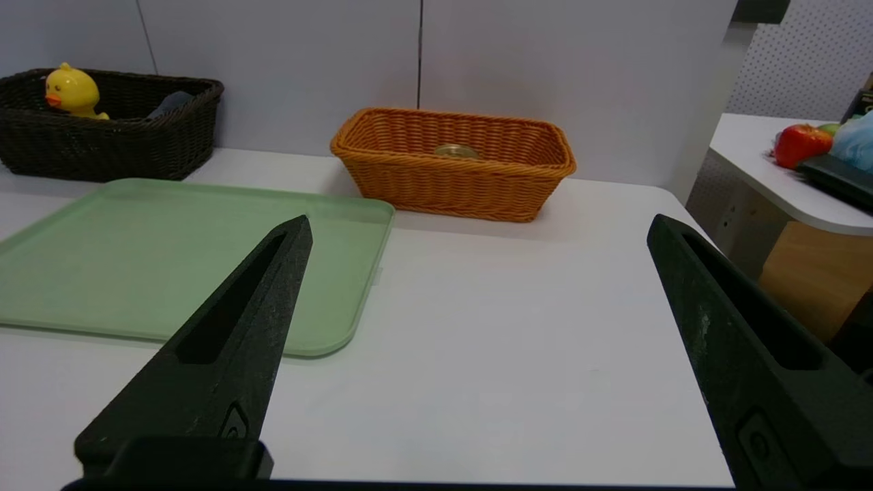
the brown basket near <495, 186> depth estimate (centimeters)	51.9
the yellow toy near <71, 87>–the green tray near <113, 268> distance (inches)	12.0
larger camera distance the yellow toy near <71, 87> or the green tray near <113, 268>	yellow toy
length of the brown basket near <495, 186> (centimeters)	26.4
